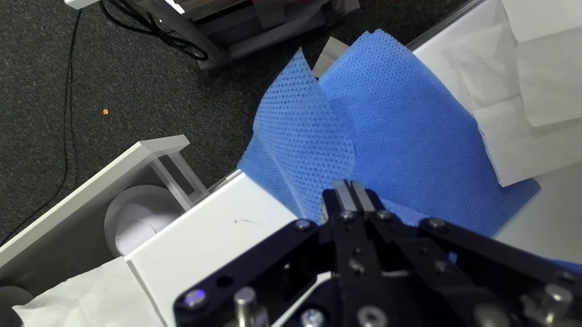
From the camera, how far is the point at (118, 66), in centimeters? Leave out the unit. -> 121.7
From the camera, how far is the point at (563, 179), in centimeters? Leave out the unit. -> 32.1
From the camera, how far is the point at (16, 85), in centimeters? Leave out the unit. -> 124.5
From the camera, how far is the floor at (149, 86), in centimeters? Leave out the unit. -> 122.4
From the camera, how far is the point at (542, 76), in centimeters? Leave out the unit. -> 30.1
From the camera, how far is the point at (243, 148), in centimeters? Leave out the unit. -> 124.6
